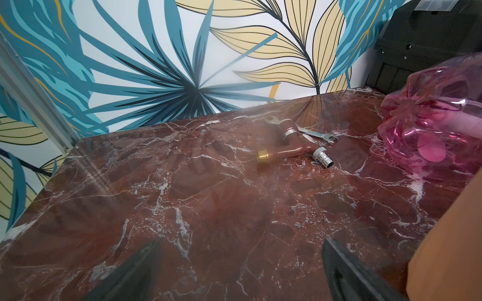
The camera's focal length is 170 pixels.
Horizontal direction for moving the pink spray bottle at pixel (430, 125) to the silver wrench at pixel (315, 133)? (left/right)
(A) right
(B) left
B
Would carrying the silver wrench at pixel (315, 133) to the pink spray bottle at pixel (430, 125) move it farther from the camera or closer to the camera?
(A) closer
(B) farther
A
up or down in the image to move the gripper toward the pink spray bottle at pixel (430, 125)?
(A) down
(B) up
B
